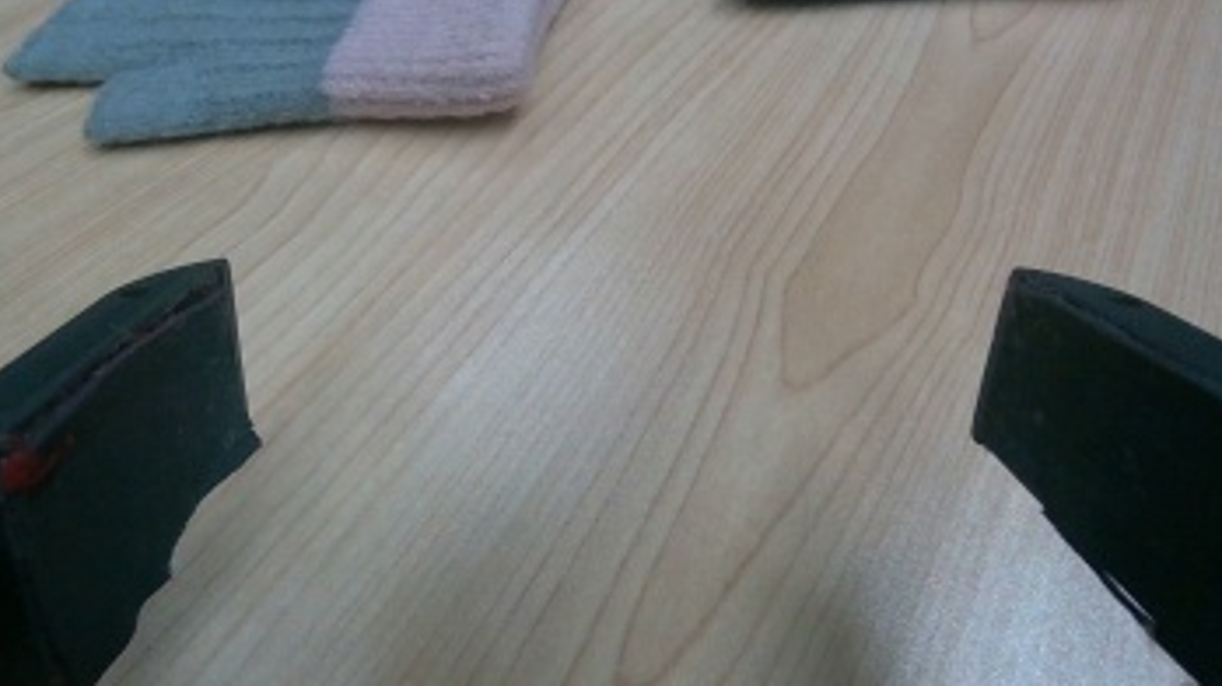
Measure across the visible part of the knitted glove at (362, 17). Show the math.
Actual size ≈ 15.9 cm
Opposite edges: (21, 45), (562, 2)
Apparent size = √((562 - 21)² + (45 - 2)²) = 543 px
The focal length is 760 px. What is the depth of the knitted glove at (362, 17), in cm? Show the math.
Distance = focal length · actual size / apparent size = 760 · 15.9 / 543 = 22.3 cm
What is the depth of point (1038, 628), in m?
0.11
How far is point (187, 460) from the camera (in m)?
0.08
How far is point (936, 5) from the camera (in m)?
0.22
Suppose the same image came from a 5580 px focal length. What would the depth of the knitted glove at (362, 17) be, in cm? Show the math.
Distance = focal length · actual size / apparent size = 5580 · 15.9 / 543 = 163.4 cm
